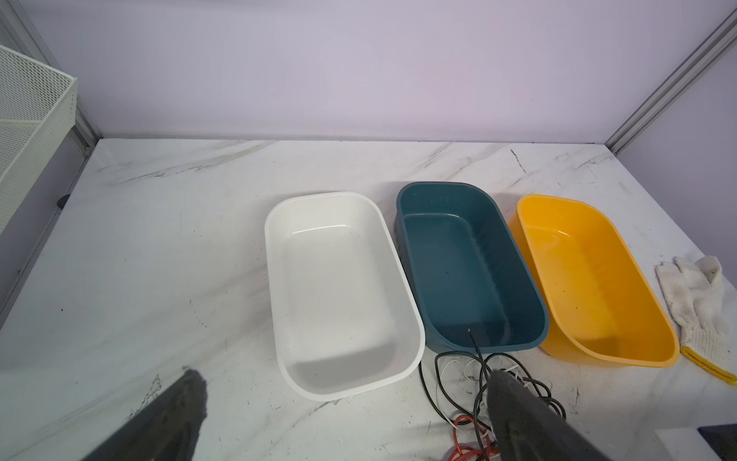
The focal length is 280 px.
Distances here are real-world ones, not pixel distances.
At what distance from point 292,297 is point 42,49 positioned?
51.0 cm

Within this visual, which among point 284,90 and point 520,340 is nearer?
point 520,340

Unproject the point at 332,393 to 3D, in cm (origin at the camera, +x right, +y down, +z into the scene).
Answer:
(-3.6, 14.8, 27.5)

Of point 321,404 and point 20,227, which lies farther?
point 20,227

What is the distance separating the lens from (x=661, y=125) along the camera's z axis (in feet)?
2.288

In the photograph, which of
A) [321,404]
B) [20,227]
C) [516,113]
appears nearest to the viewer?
[321,404]

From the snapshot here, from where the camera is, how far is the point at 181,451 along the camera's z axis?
0.262 ft

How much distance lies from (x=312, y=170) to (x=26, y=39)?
1.447 ft

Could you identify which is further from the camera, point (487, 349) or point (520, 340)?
point (520, 340)

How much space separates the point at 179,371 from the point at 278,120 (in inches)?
17.24

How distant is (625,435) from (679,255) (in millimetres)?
380

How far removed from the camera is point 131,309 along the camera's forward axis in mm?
337

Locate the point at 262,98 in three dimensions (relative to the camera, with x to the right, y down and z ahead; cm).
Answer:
(-20.0, -23.3, 51.7)

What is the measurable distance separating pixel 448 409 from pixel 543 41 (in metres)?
0.602

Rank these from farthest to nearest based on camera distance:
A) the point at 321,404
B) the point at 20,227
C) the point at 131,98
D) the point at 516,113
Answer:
the point at 516,113 > the point at 131,98 > the point at 20,227 > the point at 321,404

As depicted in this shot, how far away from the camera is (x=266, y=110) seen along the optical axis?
0.537 meters

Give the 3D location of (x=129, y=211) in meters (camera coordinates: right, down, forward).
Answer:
(-0.368, -0.028, 0.409)

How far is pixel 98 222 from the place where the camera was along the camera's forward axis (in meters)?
0.390

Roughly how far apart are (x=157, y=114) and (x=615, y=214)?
0.914 metres

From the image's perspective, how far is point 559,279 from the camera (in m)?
0.481

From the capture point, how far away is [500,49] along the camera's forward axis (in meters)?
0.535

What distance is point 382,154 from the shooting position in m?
0.581

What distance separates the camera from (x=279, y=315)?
306 millimetres
